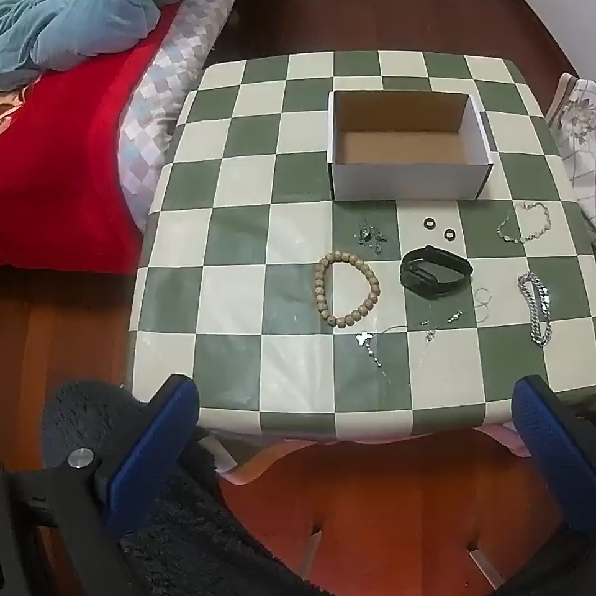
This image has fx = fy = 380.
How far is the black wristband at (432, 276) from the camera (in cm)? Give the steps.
Actual span ≈ 5.6 cm
Opposite edges: (426, 298), (442, 249)
Apparent span = √((442 − 426)² + (298 − 249)²) = 52 px
Depth = focal length × actual span / apparent span = 380 × 5.6 / 52 = 40.9 cm
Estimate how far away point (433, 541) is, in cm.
66.0
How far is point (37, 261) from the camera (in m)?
0.658
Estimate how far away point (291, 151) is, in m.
0.497
